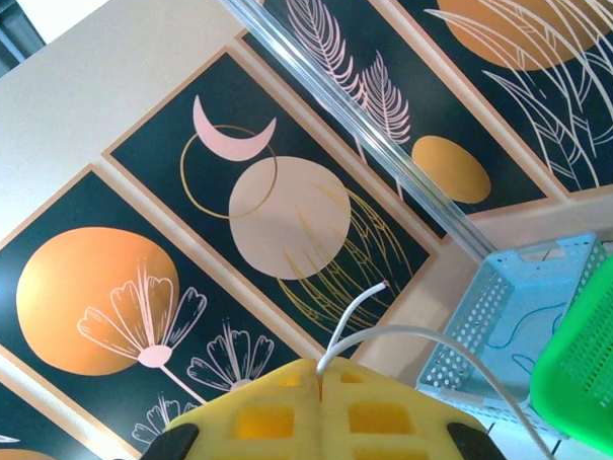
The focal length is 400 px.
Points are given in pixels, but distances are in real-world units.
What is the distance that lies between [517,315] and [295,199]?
46.2 centimetres

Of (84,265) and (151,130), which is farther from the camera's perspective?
(151,130)

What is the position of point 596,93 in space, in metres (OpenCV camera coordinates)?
(0.355, -0.167, 0.484)

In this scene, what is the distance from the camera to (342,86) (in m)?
0.824

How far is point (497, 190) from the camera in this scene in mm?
743

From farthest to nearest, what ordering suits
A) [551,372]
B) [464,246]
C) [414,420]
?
[464,246]
[551,372]
[414,420]

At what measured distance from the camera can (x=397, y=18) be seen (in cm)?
60.3

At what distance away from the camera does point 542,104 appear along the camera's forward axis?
54.4cm

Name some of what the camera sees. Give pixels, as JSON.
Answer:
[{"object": "whitish cable", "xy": [433, 333]}]

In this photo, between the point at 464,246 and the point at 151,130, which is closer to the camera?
the point at 151,130

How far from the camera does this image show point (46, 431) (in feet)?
2.177

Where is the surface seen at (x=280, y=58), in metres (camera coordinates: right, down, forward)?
(-0.054, -0.355, 0.828)

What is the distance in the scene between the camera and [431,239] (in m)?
0.889

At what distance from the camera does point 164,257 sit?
73.9cm

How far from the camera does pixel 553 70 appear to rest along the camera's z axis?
1.634ft

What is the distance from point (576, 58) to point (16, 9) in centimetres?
283.2

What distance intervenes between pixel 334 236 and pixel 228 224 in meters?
0.219

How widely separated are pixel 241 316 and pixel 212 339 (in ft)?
0.224
